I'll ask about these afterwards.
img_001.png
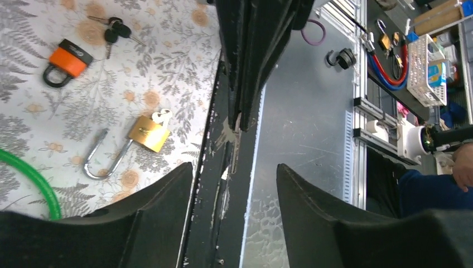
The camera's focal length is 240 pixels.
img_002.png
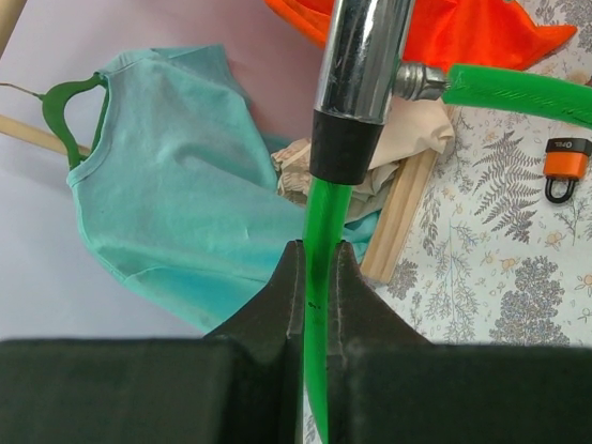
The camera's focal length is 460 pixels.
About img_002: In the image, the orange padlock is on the right.
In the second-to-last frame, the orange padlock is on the left.
